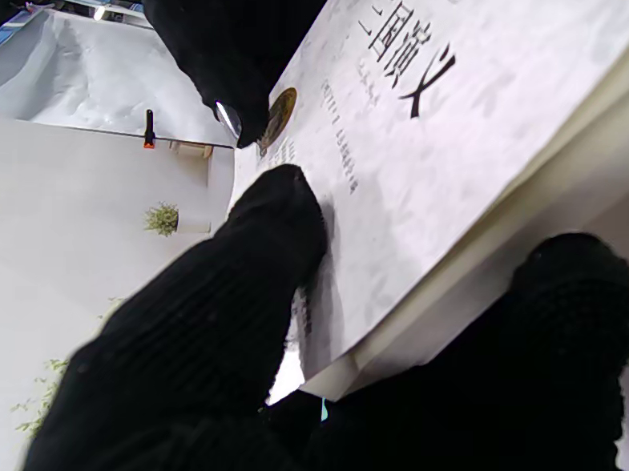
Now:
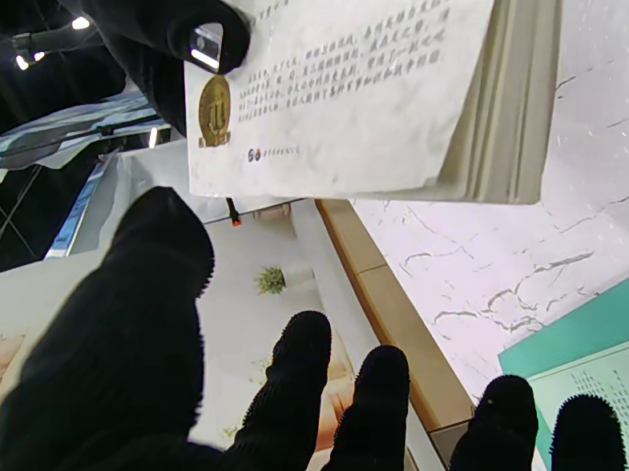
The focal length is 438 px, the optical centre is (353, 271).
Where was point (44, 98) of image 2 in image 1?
out of view
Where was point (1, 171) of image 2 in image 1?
out of view
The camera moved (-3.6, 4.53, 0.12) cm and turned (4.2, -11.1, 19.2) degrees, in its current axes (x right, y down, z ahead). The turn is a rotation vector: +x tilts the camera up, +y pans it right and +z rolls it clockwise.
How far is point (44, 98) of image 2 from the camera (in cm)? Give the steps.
In image 1: out of view, so can't triangulate
Estimated depth ≈ 460.1 cm
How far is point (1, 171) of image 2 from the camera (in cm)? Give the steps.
In image 1: out of view, so can't triangulate
Estimated depth ≈ 144.9 cm
